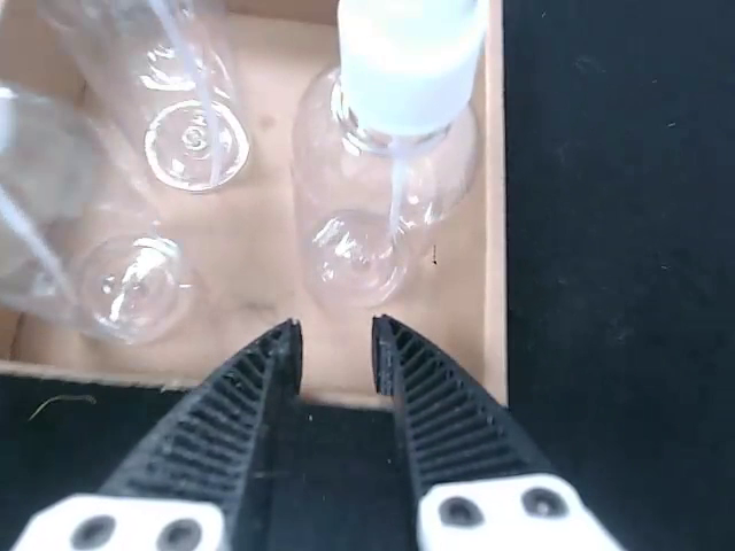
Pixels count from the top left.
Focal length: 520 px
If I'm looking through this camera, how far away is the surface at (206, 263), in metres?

I'd estimate 0.186 m.

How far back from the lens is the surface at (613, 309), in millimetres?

The depth is 189 mm.

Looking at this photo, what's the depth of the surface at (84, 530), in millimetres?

It's about 72 mm away.

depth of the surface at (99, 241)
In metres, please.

It's about 0.185 m away.

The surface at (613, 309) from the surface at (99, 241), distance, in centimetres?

About 18.6 cm, straight-line.

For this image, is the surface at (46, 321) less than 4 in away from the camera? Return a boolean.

False

